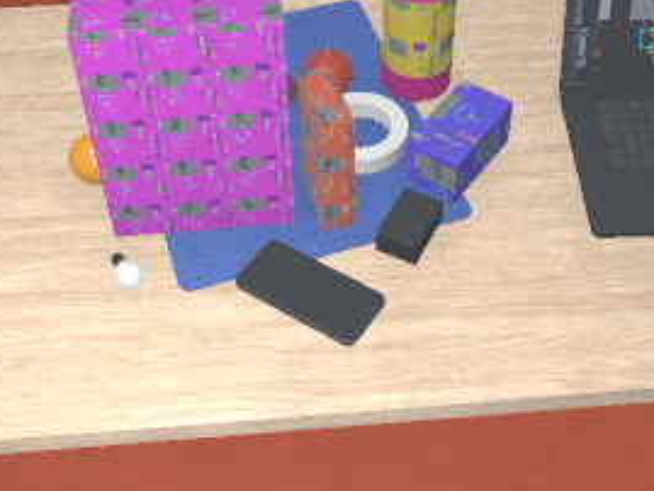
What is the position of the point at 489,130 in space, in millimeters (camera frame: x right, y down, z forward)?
(186, -132, 1255)

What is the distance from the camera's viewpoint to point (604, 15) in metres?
1.312

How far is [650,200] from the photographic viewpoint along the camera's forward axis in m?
1.250

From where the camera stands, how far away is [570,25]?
4.328 ft

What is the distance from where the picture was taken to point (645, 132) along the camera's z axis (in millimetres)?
1318

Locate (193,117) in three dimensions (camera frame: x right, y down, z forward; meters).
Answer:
(-0.134, -0.129, 1.116)

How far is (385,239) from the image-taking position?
120.5 cm

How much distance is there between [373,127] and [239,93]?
11.44 inches

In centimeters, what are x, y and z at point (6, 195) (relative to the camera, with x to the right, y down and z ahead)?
(-36.6, -5.9, 129.1)

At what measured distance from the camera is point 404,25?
4.224ft

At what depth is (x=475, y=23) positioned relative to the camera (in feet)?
4.830

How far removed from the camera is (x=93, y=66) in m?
1.054

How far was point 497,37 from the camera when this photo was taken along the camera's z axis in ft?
4.764
